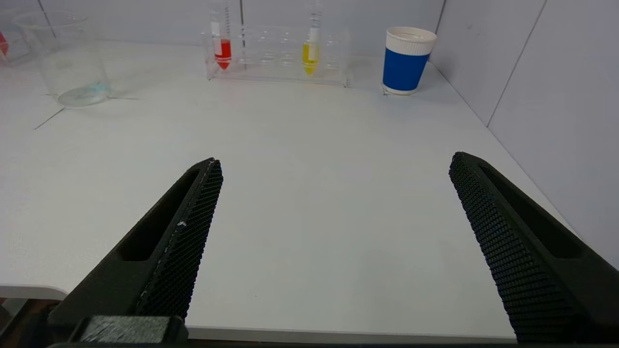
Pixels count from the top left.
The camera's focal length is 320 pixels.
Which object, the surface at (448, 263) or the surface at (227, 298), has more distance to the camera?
The surface at (448, 263)

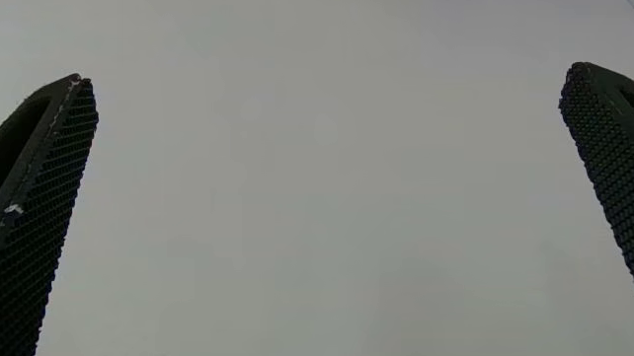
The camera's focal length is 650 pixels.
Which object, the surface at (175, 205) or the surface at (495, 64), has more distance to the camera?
The surface at (495, 64)

